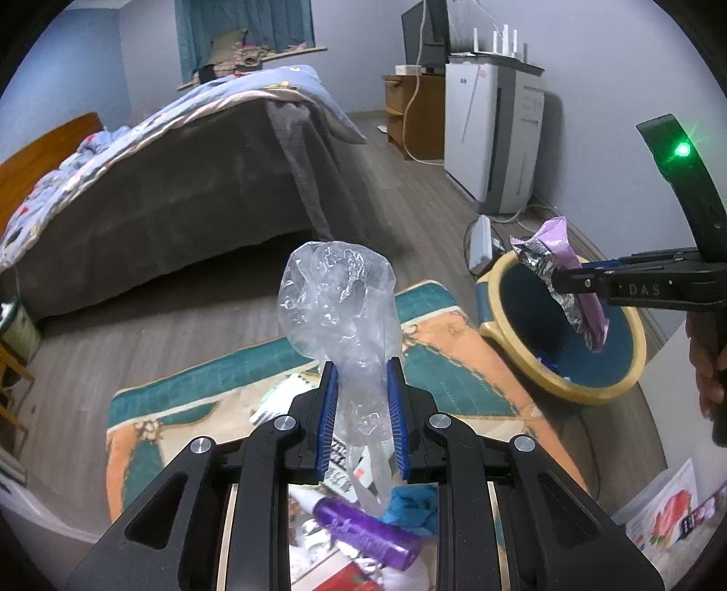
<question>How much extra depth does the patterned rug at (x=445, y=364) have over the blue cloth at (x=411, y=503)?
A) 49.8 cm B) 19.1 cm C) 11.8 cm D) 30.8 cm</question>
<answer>C) 11.8 cm</answer>
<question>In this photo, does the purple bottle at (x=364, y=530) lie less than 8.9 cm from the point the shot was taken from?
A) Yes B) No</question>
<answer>B) No</answer>
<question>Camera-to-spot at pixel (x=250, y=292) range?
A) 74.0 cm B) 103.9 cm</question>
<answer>A) 74.0 cm</answer>
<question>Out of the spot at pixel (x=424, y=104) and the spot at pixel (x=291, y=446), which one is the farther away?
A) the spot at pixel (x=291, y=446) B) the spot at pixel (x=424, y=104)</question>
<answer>B) the spot at pixel (x=424, y=104)</answer>
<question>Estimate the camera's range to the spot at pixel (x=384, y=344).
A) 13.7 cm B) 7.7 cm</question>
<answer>A) 13.7 cm</answer>
